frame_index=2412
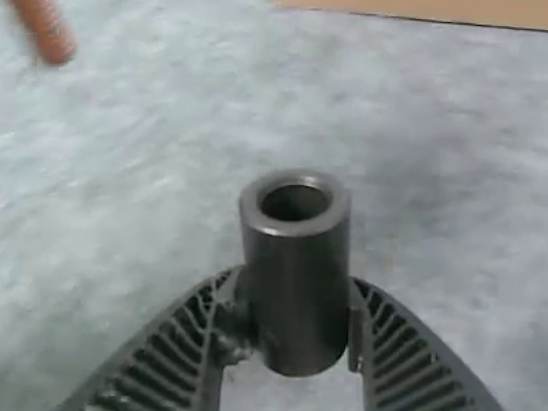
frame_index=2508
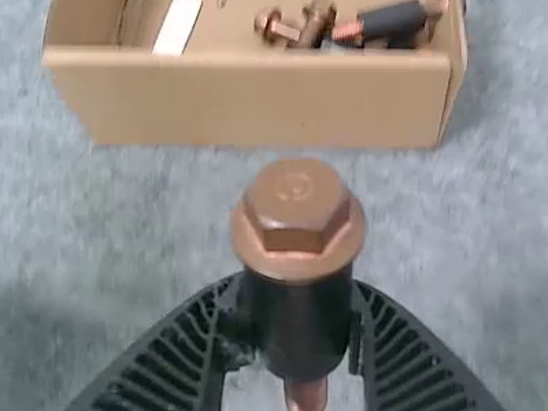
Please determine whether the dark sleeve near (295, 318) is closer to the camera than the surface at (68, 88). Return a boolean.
True
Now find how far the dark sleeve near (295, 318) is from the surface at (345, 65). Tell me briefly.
approx 17.9 cm
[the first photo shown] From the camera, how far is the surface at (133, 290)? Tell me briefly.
Its depth is about 27.3 cm.
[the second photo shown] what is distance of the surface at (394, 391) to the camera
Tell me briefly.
Looks like 9.7 cm.
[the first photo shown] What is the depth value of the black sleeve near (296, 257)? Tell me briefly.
Around 11.0 cm.
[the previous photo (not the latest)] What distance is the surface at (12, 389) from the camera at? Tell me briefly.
I'd estimate 26.3 cm.
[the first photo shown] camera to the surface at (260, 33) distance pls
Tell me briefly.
Its depth is about 33.4 cm.
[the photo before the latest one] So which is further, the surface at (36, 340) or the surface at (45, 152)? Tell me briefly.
The surface at (45, 152), I'd say.
